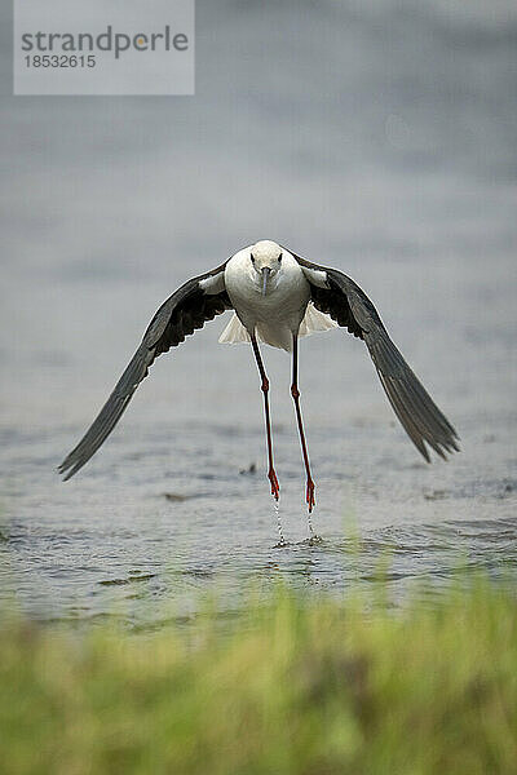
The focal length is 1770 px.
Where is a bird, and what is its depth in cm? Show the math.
Location: (275, 320)
Opposite edges: (144, 336), (403, 359)
Size in the image = √((403 − 144)² + (359 − 336)²) = 260 px
True size ≈ 32.0 cm
Distance from the camera = focal length × true size ÷ size in the image = 1770 × 32.0 ÷ 260 = 217.8 cm
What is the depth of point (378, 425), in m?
2.876
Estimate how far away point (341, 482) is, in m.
2.540
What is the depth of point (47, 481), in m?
2.557
